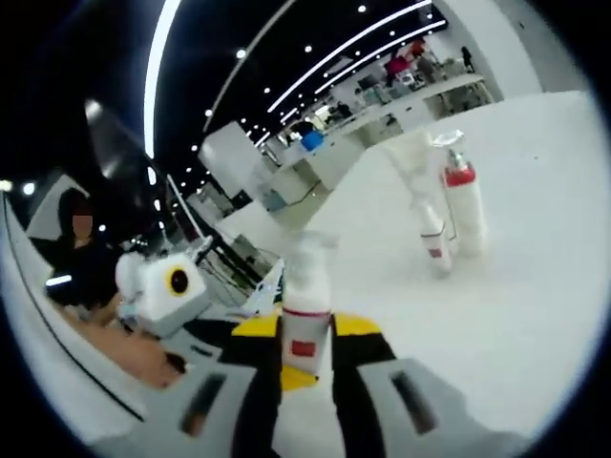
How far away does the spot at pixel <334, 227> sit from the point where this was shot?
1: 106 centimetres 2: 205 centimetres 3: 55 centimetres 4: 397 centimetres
3
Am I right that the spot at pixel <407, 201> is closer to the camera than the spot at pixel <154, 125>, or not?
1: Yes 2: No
1
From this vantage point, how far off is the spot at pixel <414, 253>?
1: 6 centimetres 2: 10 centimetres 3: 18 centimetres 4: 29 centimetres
4
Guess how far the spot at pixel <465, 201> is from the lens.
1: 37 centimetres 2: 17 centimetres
2
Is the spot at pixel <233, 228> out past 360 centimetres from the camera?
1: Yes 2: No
2
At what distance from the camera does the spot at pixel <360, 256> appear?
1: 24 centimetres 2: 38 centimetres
2
